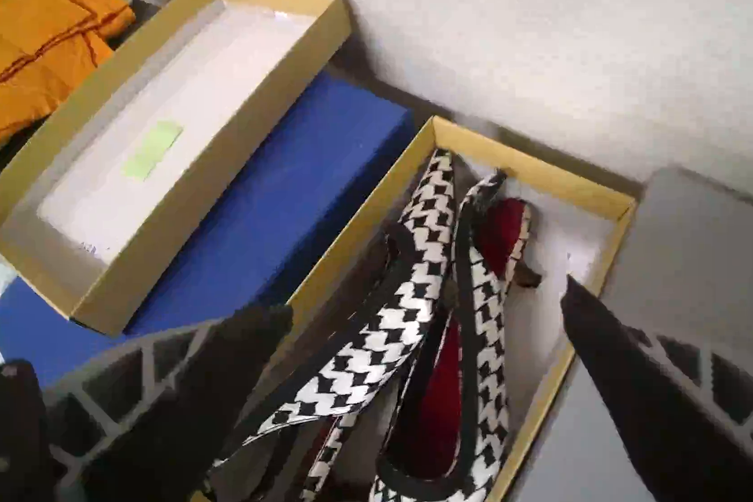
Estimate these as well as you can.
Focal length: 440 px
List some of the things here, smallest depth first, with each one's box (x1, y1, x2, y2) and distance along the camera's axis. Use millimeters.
- black and white shoe: [214, 149, 455, 466]; 239 mm
- green sticky note: [123, 120, 183, 180]; 309 mm

